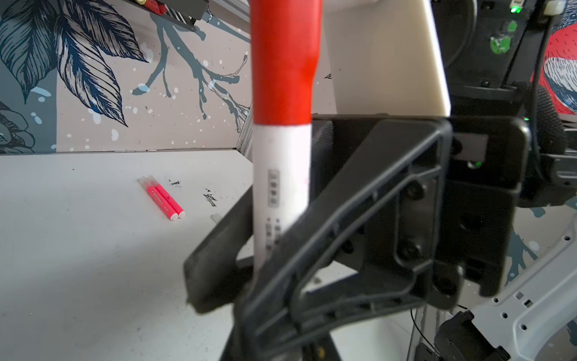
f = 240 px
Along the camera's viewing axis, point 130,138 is 62.3 cm out.
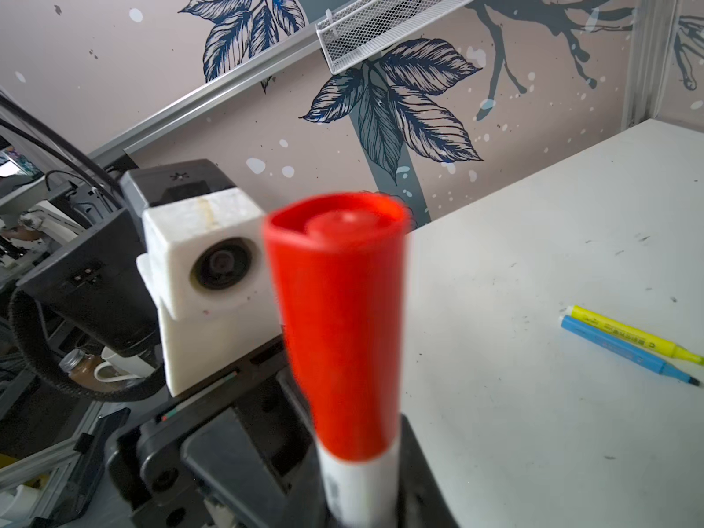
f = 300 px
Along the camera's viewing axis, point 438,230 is 58.3 cm out.
